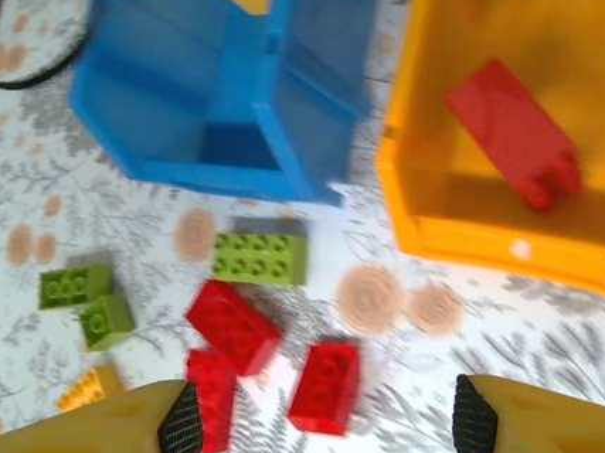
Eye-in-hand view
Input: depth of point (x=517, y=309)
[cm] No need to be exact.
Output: About 29 cm.
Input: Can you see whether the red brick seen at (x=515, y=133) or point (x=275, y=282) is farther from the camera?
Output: Point (x=275, y=282).
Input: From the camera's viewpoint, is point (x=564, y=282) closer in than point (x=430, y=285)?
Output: Yes.
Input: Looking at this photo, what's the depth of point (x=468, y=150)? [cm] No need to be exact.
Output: About 31 cm.
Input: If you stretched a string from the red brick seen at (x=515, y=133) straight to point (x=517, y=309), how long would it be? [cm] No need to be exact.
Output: About 10 cm.
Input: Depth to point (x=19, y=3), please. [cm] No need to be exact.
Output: About 59 cm.
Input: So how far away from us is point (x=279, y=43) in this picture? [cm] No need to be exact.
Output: About 26 cm.
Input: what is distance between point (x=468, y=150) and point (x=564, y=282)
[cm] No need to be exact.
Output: About 9 cm.
